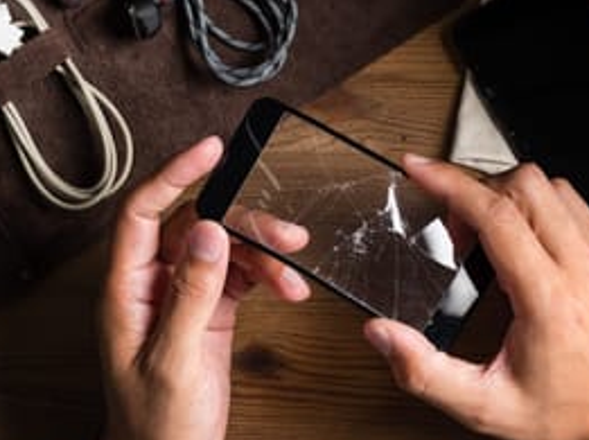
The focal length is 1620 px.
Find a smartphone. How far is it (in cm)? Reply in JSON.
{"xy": [346, 220], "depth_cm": 81.0}
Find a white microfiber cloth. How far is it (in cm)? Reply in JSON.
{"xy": [490, 138], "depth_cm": 84.9}
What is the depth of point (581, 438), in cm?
77.1
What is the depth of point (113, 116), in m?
0.833
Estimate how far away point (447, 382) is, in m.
0.746
